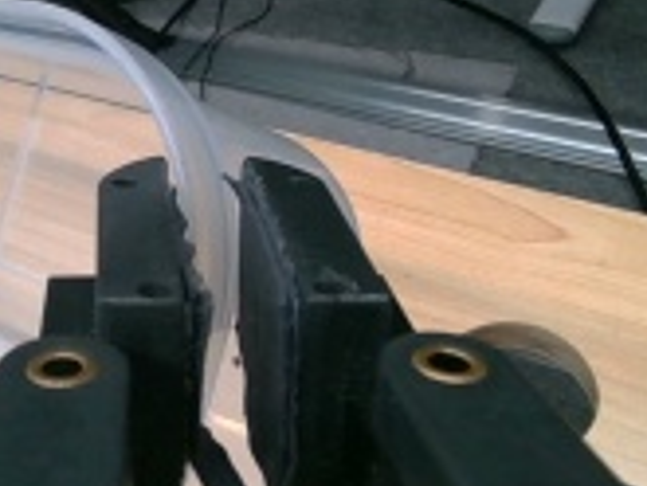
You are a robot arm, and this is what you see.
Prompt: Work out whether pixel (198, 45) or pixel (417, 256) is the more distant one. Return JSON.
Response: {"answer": "pixel (198, 45)"}

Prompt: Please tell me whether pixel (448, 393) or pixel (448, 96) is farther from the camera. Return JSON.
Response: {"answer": "pixel (448, 96)"}

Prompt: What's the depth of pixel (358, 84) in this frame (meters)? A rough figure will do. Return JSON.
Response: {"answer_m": 1.4}

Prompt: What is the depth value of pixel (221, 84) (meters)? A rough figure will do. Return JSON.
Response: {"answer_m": 1.4}

